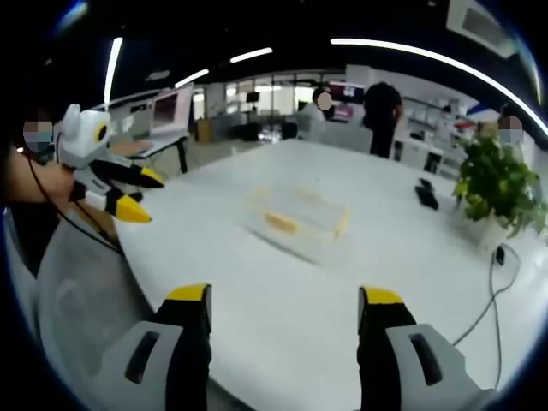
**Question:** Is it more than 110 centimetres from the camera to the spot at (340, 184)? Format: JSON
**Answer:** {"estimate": false}

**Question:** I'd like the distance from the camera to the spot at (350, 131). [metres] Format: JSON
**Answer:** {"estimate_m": 1.082}

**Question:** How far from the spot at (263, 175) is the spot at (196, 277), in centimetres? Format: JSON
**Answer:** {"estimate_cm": 44.1}

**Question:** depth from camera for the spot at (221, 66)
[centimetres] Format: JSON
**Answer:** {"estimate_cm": 417.1}

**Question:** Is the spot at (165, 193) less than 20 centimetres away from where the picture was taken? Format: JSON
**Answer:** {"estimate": false}

